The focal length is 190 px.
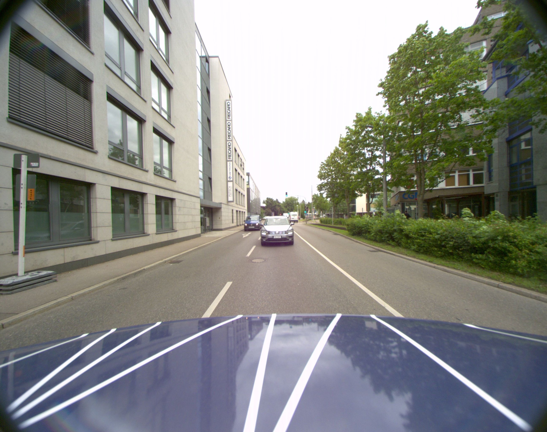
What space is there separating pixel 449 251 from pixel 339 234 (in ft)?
38.0

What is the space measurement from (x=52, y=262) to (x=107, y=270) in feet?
4.30

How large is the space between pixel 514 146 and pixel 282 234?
18.4 meters

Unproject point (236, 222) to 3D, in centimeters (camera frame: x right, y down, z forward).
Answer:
(-609, 60, 3060)

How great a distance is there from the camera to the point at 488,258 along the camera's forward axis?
489 centimetres

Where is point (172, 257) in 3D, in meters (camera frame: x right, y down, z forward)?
(-4.47, 1.71, 8.43)

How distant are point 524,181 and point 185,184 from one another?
23.1 metres

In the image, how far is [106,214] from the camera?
276 inches

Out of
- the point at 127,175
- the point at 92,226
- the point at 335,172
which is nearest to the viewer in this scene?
the point at 92,226

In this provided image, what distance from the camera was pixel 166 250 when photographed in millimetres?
10175

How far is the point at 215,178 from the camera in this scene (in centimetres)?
2269

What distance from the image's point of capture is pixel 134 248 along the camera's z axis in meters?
8.38

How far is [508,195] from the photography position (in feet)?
55.4

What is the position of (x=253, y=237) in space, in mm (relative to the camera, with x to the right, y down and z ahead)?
(-1780, 1627, 16102)

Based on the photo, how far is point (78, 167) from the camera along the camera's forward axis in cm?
607

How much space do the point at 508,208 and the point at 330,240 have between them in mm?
13616

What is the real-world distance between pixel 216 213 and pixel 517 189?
25.6 m

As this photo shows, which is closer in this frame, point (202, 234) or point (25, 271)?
point (25, 271)

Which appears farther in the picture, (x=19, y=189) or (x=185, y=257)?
(x=185, y=257)

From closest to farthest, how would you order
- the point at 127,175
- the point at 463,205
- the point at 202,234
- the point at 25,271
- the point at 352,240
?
1. the point at 25,271
2. the point at 127,175
3. the point at 352,240
4. the point at 202,234
5. the point at 463,205

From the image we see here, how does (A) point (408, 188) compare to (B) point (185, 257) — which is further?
(A) point (408, 188)

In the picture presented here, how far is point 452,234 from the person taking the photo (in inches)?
229

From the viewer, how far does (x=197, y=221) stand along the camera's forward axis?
15347 mm
